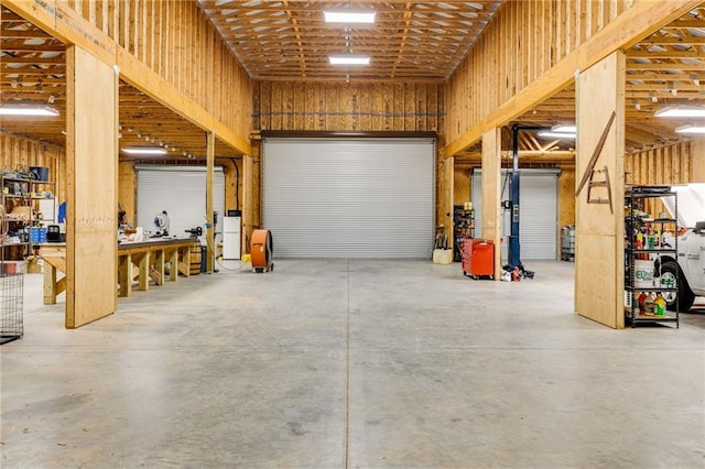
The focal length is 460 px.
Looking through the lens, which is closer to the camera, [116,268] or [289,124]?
[116,268]

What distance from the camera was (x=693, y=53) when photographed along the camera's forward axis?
762 centimetres

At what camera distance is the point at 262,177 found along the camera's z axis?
17.0 meters

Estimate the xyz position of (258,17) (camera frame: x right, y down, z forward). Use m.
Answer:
(-2.37, -5.47, 11.62)

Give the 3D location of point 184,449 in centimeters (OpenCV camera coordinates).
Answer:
(-94, 120, 258)

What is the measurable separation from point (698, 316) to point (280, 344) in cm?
613

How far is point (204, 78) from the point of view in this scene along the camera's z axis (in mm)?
11602

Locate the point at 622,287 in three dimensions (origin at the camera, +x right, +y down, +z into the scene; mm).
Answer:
(3413, 674, 5828)

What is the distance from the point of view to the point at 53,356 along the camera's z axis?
4430 mm

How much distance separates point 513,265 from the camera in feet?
37.7

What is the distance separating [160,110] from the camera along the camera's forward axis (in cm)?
1052

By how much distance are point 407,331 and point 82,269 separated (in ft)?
13.7

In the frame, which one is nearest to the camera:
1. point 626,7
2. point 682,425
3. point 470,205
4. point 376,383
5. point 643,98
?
point 682,425

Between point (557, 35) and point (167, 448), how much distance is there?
817 cm

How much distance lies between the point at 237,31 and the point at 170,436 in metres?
11.9

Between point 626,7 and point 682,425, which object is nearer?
point 682,425

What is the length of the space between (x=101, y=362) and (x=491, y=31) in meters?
11.2

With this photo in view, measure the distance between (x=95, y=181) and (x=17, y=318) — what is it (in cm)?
211

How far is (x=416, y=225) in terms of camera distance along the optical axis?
17109 millimetres

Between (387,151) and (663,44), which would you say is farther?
(387,151)

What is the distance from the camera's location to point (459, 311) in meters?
6.95

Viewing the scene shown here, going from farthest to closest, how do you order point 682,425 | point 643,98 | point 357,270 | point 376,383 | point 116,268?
point 357,270 > point 643,98 > point 116,268 > point 376,383 > point 682,425

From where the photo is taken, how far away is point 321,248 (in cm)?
1702
